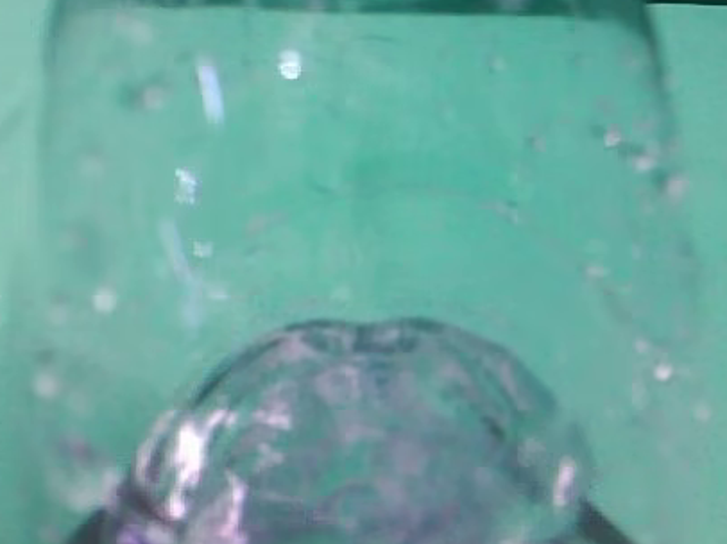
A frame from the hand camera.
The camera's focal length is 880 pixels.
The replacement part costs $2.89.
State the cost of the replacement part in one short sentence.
The replacement part costs $2.89.

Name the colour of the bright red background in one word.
Green

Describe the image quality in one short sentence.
The image is blurry and lacks fine detail.

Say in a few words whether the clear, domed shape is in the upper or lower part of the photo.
In the lower part

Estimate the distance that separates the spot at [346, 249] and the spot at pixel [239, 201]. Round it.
5 centimetres

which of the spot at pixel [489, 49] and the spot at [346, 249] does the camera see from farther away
the spot at pixel [489, 49]

